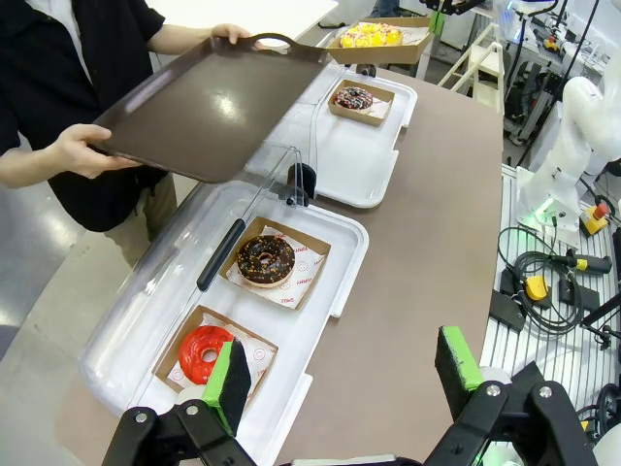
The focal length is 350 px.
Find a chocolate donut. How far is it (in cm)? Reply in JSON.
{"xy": [266, 259], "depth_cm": 56.5}
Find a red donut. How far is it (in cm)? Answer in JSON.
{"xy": [208, 337], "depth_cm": 48.6}
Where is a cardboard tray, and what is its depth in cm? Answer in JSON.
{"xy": [384, 53], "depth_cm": 43.3}
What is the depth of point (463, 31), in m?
2.72
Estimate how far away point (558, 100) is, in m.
1.69
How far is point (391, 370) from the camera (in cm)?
50.2
